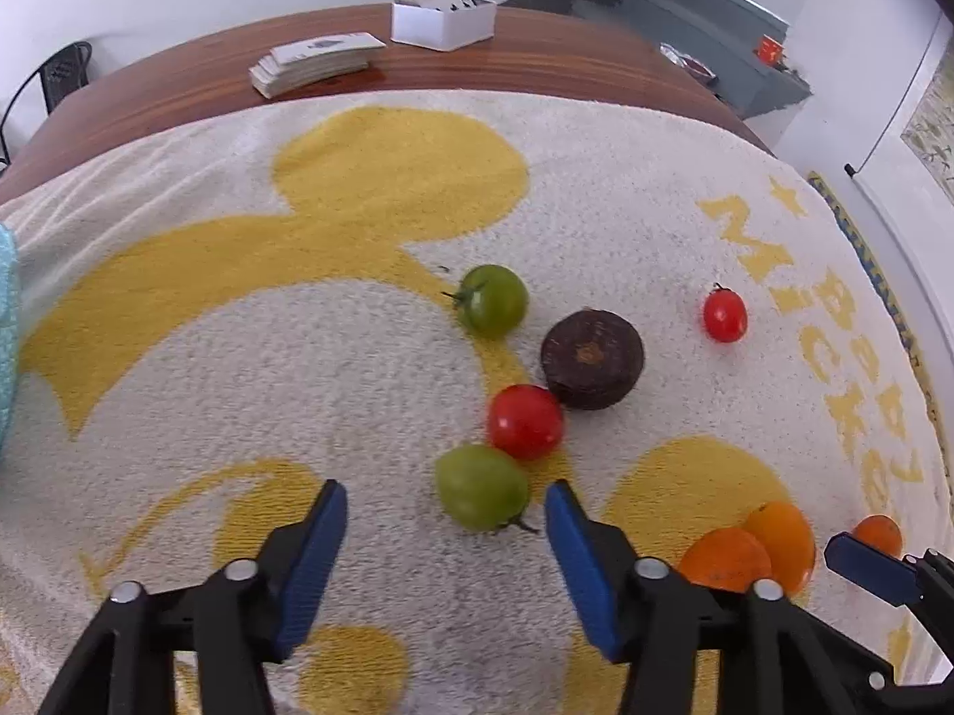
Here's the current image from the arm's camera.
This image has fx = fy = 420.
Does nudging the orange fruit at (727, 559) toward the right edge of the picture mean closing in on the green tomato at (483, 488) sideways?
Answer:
no
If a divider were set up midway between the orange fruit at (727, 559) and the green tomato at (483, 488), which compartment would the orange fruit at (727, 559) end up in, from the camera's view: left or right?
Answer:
right
